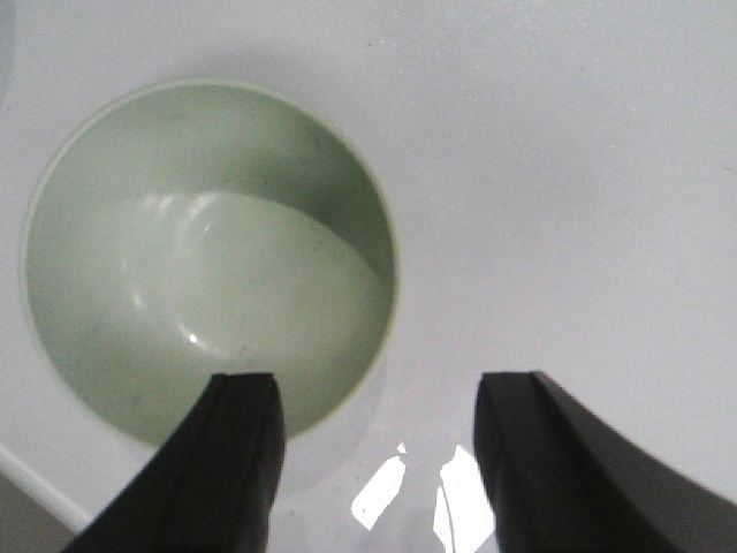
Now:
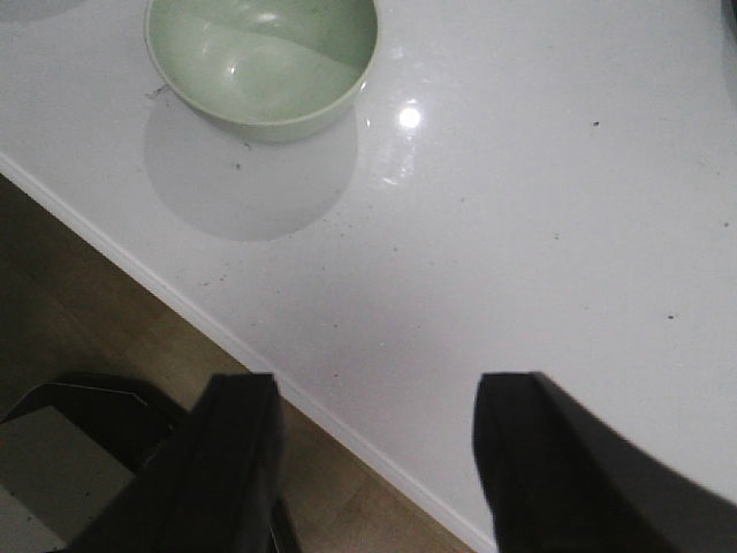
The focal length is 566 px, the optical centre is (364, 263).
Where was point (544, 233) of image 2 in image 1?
hidden
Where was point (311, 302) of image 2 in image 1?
out of view
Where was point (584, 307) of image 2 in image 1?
hidden
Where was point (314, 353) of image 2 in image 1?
out of view
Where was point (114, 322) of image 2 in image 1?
hidden
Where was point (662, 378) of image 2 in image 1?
out of view
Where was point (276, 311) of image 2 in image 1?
out of view
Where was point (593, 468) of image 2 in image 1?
on the gripper
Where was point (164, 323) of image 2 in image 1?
hidden
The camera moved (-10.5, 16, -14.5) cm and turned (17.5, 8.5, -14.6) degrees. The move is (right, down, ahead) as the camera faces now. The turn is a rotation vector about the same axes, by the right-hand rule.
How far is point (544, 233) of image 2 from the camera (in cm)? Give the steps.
Match in image 1: hidden, so can't triangulate
Depth ≈ 36.6 cm
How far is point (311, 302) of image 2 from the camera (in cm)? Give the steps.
Match in image 1: out of view, so can't triangulate
Depth ≈ 34.1 cm
